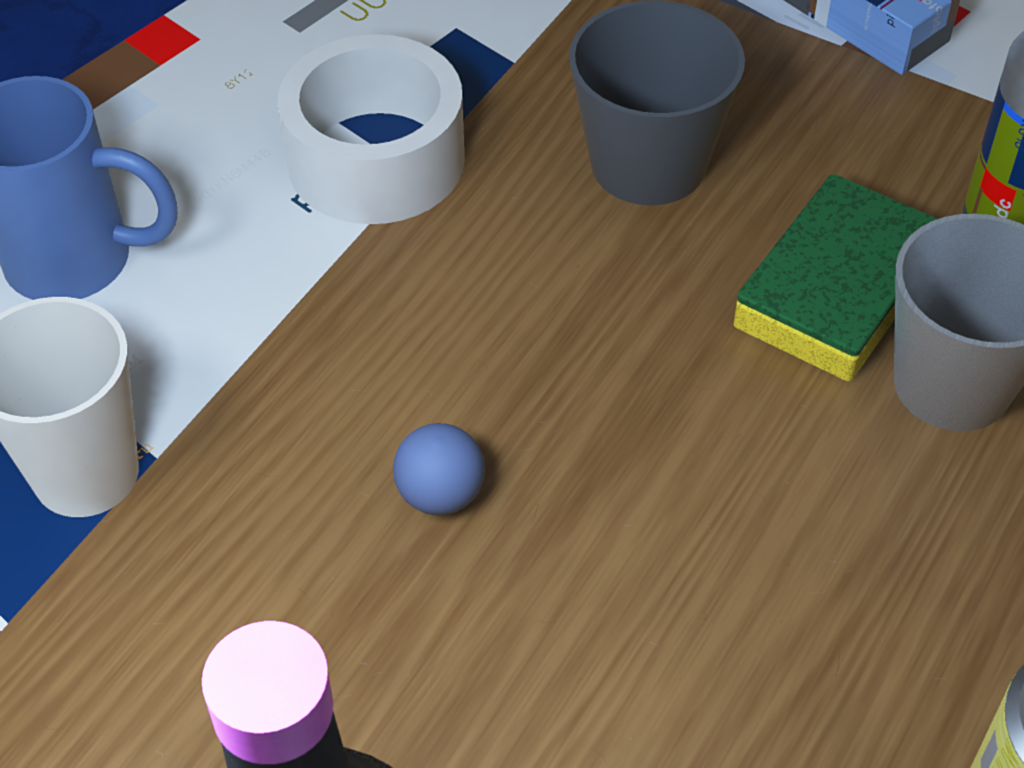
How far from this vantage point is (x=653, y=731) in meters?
0.73

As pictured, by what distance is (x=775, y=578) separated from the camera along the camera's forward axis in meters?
0.77

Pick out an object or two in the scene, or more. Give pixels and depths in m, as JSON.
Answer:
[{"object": "sponge", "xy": [831, 278], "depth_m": 0.852}]

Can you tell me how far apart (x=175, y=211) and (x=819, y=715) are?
400mm

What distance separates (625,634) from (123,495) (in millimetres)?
246

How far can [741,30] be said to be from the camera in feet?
3.31

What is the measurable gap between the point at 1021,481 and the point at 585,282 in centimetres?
24.1

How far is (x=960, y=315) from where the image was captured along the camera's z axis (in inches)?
33.27

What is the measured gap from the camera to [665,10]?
908mm

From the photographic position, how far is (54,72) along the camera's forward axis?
2.25 metres

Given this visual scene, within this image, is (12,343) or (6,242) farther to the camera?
(6,242)

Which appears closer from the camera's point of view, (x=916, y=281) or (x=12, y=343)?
(x=12, y=343)

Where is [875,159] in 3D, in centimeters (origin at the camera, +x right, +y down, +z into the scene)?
(20.3, -12.5, 94.2)

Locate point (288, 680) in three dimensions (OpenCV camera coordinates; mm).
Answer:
(-54, 71, 407)

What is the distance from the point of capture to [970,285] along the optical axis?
2.729ft

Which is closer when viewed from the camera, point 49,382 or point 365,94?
point 49,382

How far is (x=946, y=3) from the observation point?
0.97 m

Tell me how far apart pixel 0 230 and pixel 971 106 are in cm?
53.9
